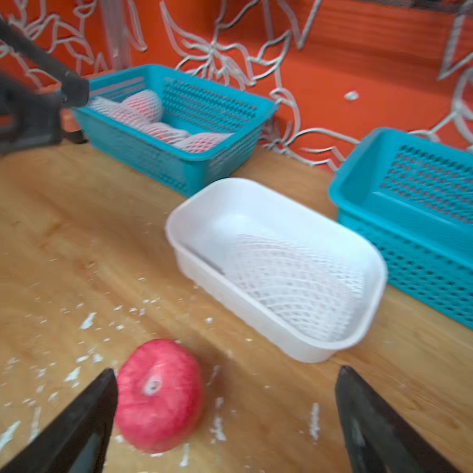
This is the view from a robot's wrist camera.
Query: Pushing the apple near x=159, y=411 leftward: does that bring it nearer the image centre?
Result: no
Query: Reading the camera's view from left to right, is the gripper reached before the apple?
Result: no
